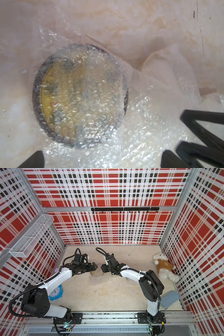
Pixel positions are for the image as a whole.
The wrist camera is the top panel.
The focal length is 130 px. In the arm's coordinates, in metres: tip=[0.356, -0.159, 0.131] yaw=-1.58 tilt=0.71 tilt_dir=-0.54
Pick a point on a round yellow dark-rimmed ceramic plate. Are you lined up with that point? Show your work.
Round yellow dark-rimmed ceramic plate: at (60, 90)
Spot straight below the gripper: (72, 129)
Error right in the image ≈ -0.021 m
Error up in the image ≈ 0.057 m
Image right, in the arm's axes = (cos(yaw), sin(yaw)) = (cos(-1.58), sin(-1.58)) = (-0.009, -1.000)
Image up, in the arm's axes = (-sin(yaw), cos(yaw)) = (1.000, -0.009)
Move = error right * image right + error up * image up = -0.021 * (-0.009, -1.000) + 0.057 * (1.000, -0.009) = (0.057, 0.020) m
New position = tip + move = (0.356, -0.159) + (0.057, 0.020) = (0.413, -0.139) m
Length of the move = sqrt(0.057^2 + 0.020^2) = 0.060 m
Lined up (within 0.02 m)? 0.060 >= 0.02, so no
